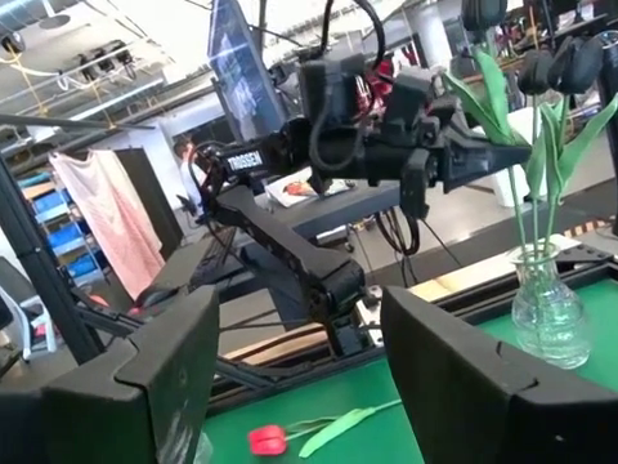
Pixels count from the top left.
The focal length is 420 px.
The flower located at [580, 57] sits 38 centimeters from the gripper's fingertips.
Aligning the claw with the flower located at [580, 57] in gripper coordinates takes 25 centimeters to the right and 7 centimeters up.
